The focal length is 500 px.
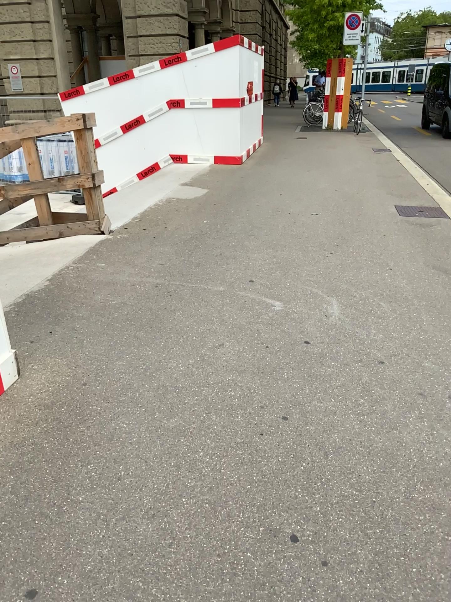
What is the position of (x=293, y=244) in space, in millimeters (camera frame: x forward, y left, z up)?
(4535, -610, 496)

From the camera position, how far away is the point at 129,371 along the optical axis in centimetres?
259

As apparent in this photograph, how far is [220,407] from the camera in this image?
2.32 m

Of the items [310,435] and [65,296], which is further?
[65,296]

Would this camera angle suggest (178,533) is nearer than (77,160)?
Yes

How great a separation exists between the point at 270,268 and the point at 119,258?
49.6 inches

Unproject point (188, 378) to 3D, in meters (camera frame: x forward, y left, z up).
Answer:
(2.54, 0.20, -0.40)

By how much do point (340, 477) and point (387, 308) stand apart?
1.66 metres

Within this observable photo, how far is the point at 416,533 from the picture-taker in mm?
1670

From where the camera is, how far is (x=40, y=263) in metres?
4.05

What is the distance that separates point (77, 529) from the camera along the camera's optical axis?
1.68m

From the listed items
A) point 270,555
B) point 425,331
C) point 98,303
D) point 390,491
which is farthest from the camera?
point 98,303

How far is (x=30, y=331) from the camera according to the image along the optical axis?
9.78ft

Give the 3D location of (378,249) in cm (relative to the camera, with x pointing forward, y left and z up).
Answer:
(442, -134, 44)

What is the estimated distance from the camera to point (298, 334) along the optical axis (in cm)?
296

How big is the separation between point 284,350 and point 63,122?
317 cm

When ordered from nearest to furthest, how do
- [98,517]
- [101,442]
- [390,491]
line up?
1. [98,517]
2. [390,491]
3. [101,442]

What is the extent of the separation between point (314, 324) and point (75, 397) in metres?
1.48

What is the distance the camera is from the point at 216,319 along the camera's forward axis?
3131mm

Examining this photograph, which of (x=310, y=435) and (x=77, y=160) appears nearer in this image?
(x=310, y=435)

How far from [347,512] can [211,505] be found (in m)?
0.48

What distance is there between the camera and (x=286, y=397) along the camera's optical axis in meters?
2.38

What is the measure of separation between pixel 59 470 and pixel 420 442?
1477 millimetres
